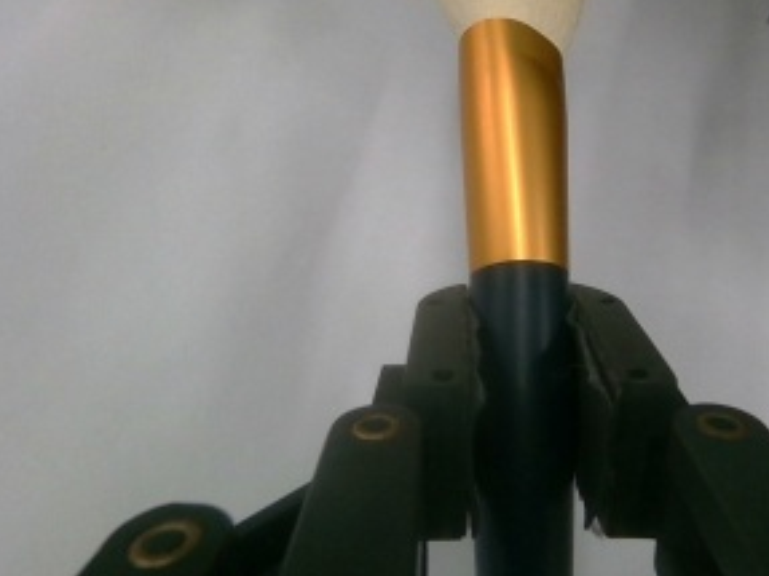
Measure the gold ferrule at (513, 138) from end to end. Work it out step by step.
Actual size ≈ 3.8 cm
Edge pixels: (509, 19), (518, 257)
Size in pixels = √((518 - 509)² + (257 - 19)²) = 238 px
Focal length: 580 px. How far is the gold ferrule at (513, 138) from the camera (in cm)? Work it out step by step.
Depth = focal length · actual size / size in pixels = 580 · 3.8 / 238 = 9.3 cm
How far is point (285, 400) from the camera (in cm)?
15.2
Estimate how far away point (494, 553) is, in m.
0.08
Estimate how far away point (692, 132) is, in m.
0.22
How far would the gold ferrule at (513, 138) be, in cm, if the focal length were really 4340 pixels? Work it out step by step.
Depth = focal length · actual size / size in pixels = 4340 · 3.8 / 238 = 69.3 cm
